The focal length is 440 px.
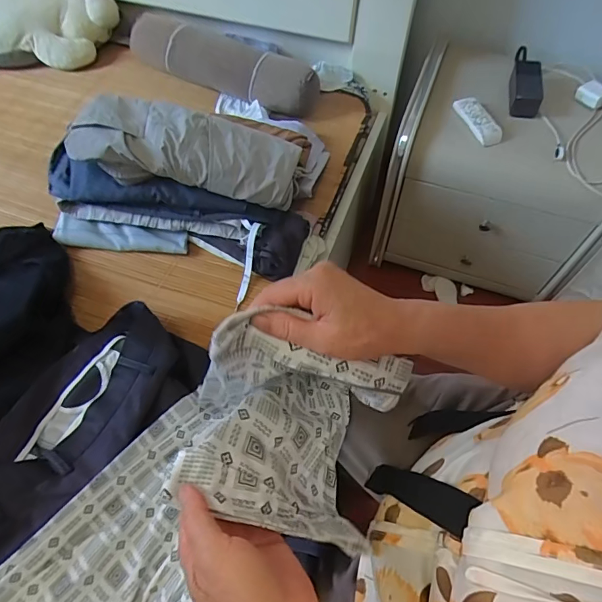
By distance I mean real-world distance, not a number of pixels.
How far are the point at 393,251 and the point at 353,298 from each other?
0.892 m

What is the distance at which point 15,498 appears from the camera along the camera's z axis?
19.04 inches

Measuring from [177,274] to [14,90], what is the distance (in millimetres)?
735

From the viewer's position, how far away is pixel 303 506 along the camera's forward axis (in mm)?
383

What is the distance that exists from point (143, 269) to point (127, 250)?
0.155ft

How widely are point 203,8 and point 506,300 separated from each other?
1.333 metres

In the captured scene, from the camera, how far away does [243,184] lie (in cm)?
73.6

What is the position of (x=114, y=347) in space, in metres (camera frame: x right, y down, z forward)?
(-0.271, 0.067, 0.635)

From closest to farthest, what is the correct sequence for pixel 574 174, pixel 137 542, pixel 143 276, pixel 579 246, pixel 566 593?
pixel 566 593
pixel 137 542
pixel 143 276
pixel 574 174
pixel 579 246

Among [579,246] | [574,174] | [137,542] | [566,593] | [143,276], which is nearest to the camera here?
[566,593]

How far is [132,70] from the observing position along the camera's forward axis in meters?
1.087

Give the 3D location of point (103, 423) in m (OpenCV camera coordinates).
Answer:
(-0.250, 0.155, 0.556)

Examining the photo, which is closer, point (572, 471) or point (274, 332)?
point (572, 471)

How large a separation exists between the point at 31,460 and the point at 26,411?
62 mm

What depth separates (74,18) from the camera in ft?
3.709

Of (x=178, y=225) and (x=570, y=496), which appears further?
(x=178, y=225)

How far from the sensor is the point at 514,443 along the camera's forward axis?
28.9 centimetres

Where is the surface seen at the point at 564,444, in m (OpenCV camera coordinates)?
(0.154, 0.084, 0.256)

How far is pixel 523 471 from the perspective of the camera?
0.867ft

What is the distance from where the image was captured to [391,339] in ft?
1.052

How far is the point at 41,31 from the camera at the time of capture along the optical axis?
108.9 centimetres

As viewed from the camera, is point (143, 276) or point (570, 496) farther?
point (143, 276)

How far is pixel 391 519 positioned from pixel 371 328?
0.596ft
